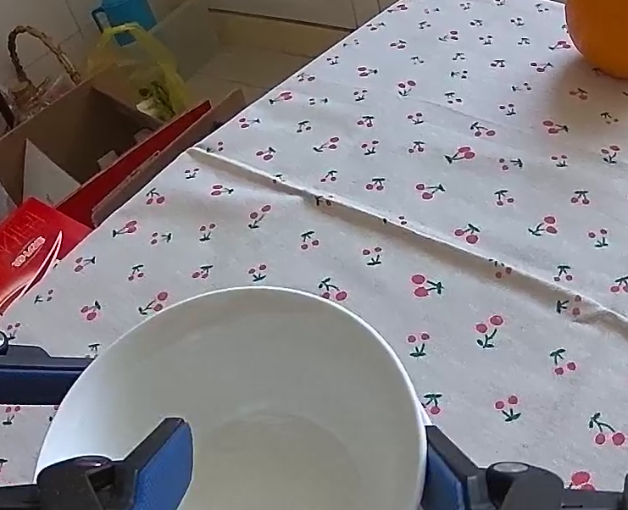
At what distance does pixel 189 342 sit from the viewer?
17.2cm

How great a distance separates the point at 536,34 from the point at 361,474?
413 millimetres

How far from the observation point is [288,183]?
1.264ft

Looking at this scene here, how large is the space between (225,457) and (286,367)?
0.031m

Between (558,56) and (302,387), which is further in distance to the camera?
(558,56)

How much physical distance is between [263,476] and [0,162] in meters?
1.046

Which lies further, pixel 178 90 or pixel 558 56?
pixel 178 90

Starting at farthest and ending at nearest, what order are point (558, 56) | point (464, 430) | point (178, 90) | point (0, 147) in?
point (178, 90)
point (0, 147)
point (558, 56)
point (464, 430)

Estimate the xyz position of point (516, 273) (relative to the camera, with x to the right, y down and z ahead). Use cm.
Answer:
(9.8, 0.8, 29.7)

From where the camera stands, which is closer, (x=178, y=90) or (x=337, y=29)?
(x=178, y=90)

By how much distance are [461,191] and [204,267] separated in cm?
15.1

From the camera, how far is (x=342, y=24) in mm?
1501

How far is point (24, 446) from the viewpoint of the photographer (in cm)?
29.1

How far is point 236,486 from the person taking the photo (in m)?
0.162

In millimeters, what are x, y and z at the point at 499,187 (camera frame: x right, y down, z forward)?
(105, -39, 347)

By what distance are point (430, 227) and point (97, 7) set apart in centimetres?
172.5

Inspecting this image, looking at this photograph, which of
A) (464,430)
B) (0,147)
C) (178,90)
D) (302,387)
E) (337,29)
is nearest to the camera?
(302,387)

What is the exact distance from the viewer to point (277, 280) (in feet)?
1.092

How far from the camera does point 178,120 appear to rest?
870mm

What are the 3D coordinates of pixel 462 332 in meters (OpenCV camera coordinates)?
(0.069, 0.035, 0.286)

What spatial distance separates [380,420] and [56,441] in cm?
9.0

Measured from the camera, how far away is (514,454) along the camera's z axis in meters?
0.238

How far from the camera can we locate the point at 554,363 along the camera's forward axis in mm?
262
